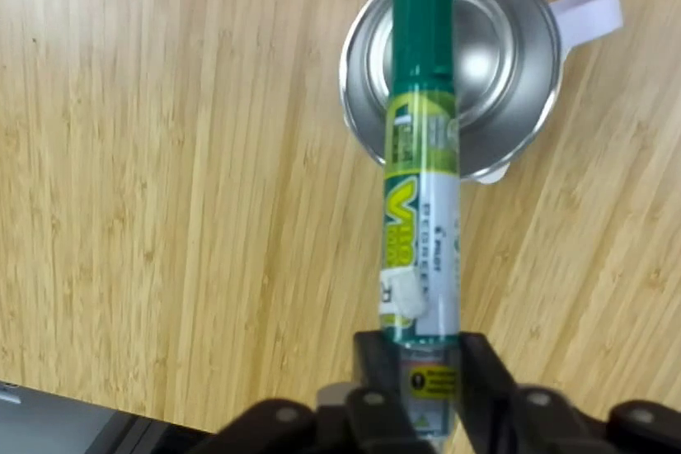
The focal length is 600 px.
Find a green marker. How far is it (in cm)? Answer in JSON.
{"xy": [422, 223], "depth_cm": 17.3}
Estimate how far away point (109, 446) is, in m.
1.065
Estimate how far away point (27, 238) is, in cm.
44.5
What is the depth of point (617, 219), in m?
0.371
